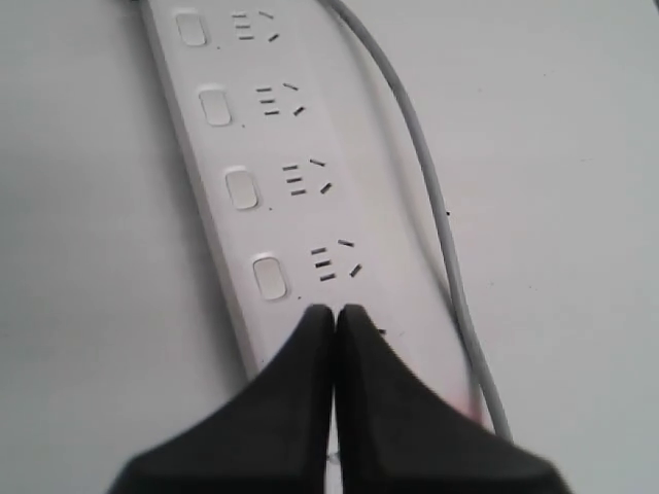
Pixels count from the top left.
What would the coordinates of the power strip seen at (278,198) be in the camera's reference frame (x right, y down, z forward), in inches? [-0.9, -0.5, 9.0]
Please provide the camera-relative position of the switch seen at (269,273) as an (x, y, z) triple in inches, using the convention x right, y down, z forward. [-1.0, 0.8, 8.5]
